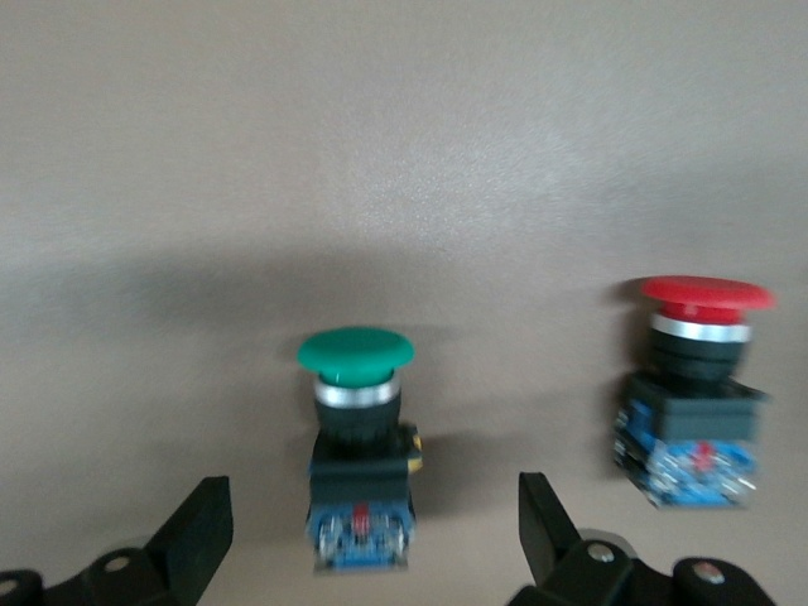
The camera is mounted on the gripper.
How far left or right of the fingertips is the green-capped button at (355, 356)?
left by 0.2 inches

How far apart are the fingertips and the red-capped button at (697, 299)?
4.8 inches

